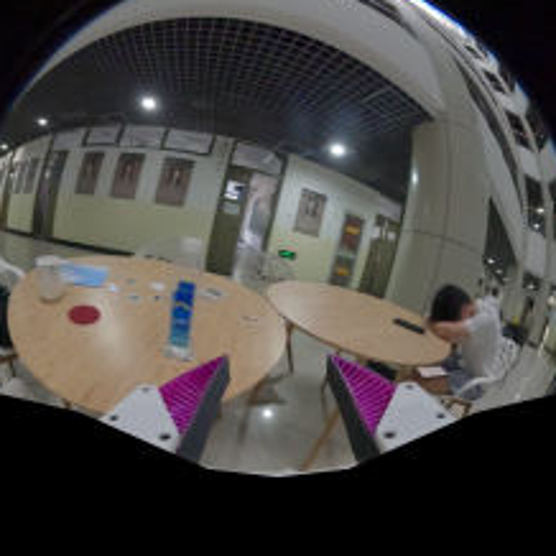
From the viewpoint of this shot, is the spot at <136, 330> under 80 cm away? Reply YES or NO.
YES
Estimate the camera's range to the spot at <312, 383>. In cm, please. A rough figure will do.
149 cm
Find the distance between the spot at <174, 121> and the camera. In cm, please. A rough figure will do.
280 cm
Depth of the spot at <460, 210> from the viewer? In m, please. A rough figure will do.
1.24 m
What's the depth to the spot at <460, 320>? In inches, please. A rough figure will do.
32 in
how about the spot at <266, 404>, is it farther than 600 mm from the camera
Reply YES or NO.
YES
